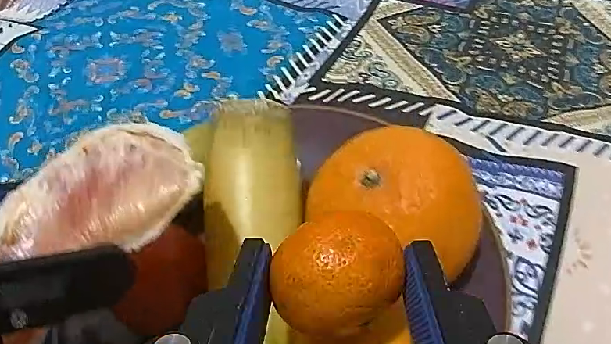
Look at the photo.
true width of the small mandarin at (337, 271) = 34 millimetres
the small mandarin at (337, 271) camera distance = 107 millimetres
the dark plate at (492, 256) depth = 182 millimetres
